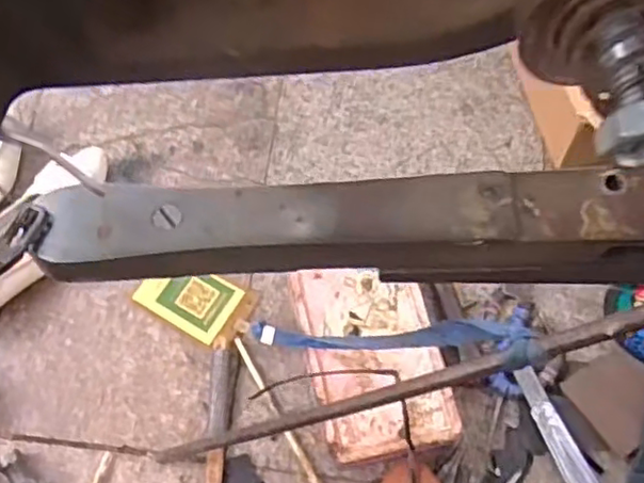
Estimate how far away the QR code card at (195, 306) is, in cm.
69.2
